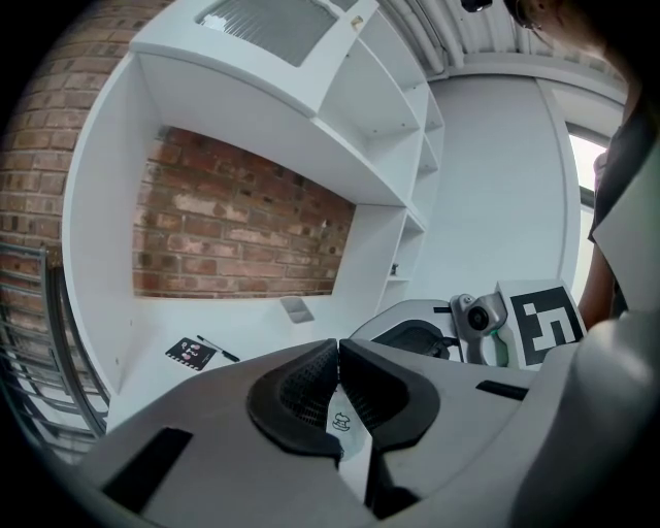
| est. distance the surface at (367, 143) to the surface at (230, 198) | 59.3 cm |
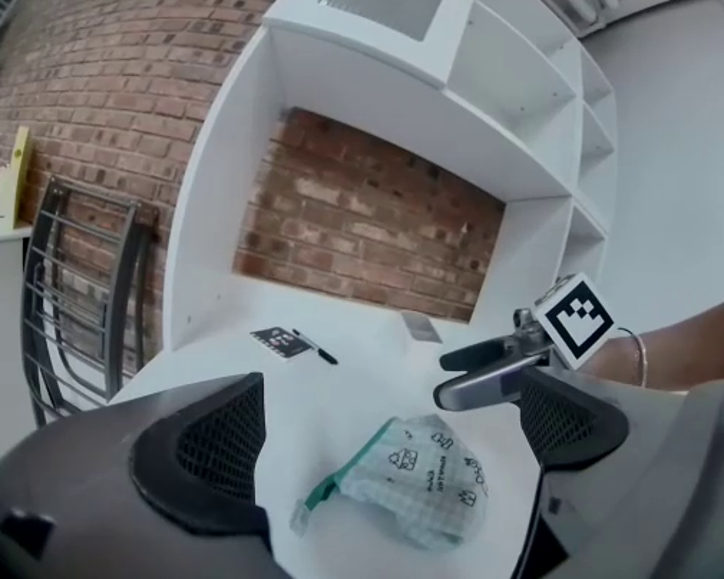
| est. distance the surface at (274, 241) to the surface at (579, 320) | 61.4 cm |
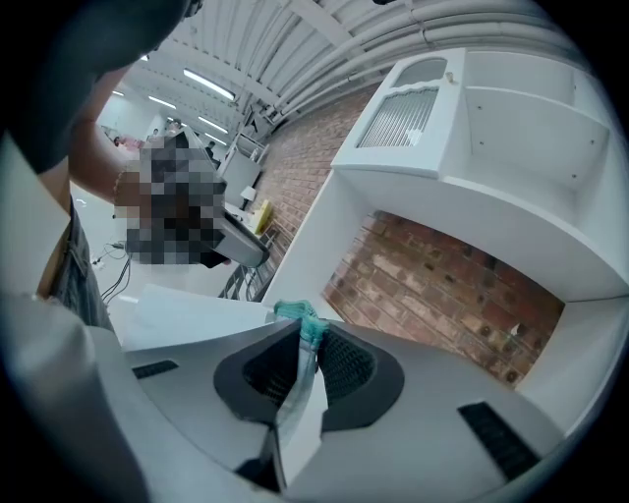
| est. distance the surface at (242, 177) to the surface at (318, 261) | 225.2 cm |
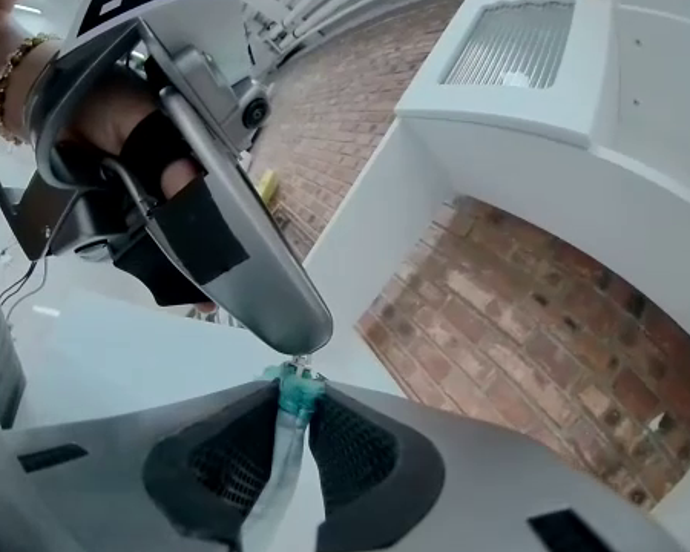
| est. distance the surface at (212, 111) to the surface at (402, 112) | 36.3 cm |
